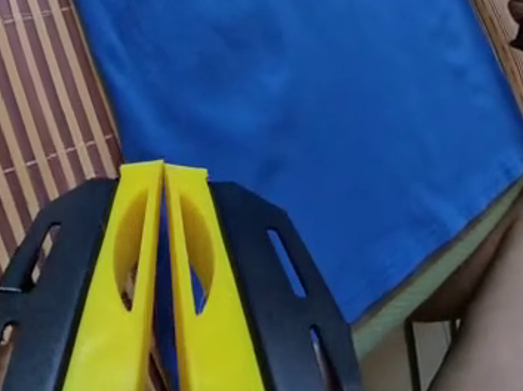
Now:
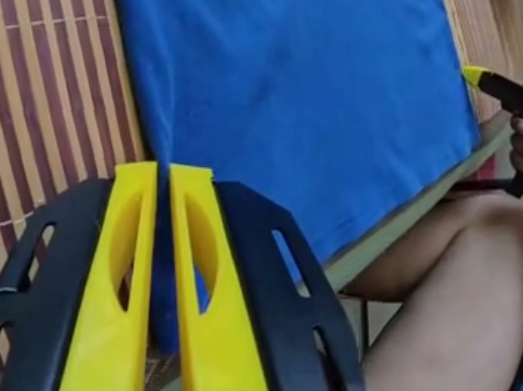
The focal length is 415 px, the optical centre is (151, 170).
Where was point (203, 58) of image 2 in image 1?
[207, 152]
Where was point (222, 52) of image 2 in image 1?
[226, 141]
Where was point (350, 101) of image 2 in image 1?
[373, 151]
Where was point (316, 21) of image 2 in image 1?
[327, 81]
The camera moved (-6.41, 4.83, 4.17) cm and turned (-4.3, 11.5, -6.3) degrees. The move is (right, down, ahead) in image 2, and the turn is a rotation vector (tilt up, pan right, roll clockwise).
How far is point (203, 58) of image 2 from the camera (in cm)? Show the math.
In image 1: (207, 152)
Lens distortion: small
Without the rotation = (207, 152) rotated by (4.3, -11.5, 6.3) degrees = (127, 123)
Shift in x = 127 - 203 = -76 px
Pixels from centre = 127 - 151 = -24 px
Depth = (focal length * move right - pixels from centre * move ahead) / shift = (415 * (-6.41) - (-24) * 4.17) / (-76) = (-2660.15 - (-100.08)) / (-76) = -2560.07 / (-76) = 33.7 cm
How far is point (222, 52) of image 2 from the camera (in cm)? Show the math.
In image 1: (226, 141)
Lens distortion: small
Without the rotation = (226, 141) rotated by (4.3, -11.5, 6.3) degrees = (147, 114)
Shift in x = 147 - 222 = -75 px
Pixels from centre = 147 - 151 = -4 px
Depth = (focal length * move right - pixels from centre * move ahead) / shift = (415 * (-6.41) - (-4) * 4.17) / (-75) = (-2660.15 - (-16.68)) / (-75) = -2643.47 / (-75) = 35.2 cm
